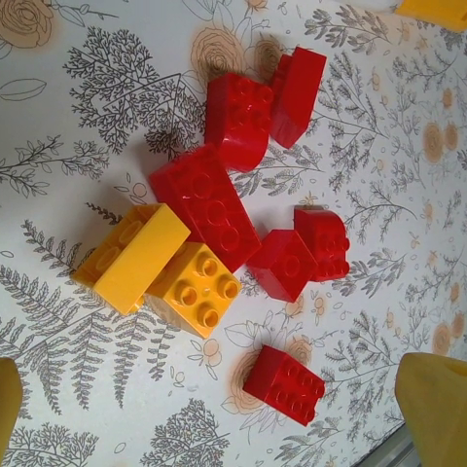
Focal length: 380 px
Which is positioned closer to the gripper's fingertips, the orange-yellow plastic brick at (137, 248) or the red lego at (280, 381)?
Answer:
orange-yellow plastic brick
To get to the red lego at (280, 381), does the red neighbour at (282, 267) need to travel up or down in the frame?
Answer:
down
Quick one: left or right to line the gripper up with the red neighbour?
Answer:
right
